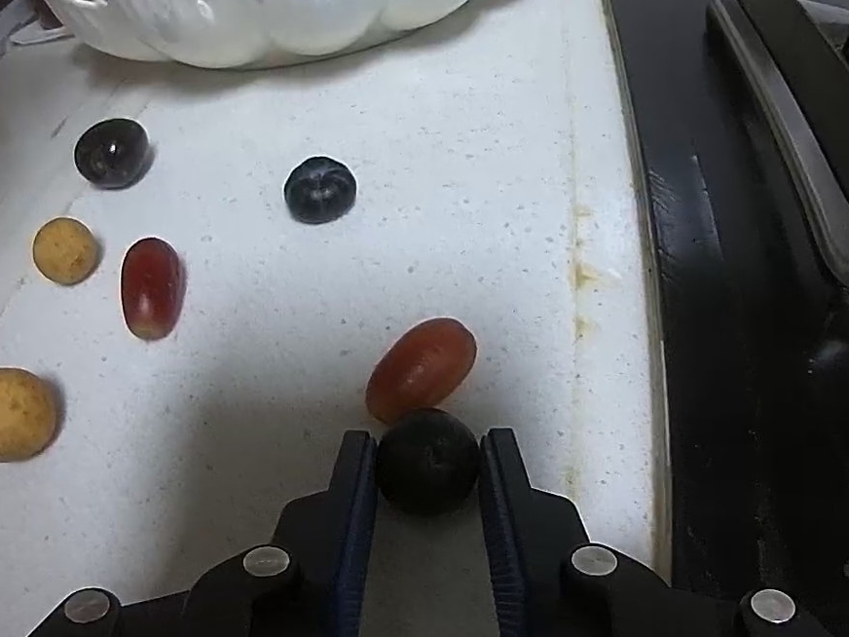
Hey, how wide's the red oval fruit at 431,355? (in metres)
0.017 metres.
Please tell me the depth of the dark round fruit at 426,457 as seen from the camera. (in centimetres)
11.7 centimetres.
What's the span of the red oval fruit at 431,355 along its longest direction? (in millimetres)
29 millimetres.
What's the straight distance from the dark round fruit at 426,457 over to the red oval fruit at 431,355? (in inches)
1.0 inches.
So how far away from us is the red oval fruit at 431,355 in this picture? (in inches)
5.3 inches.
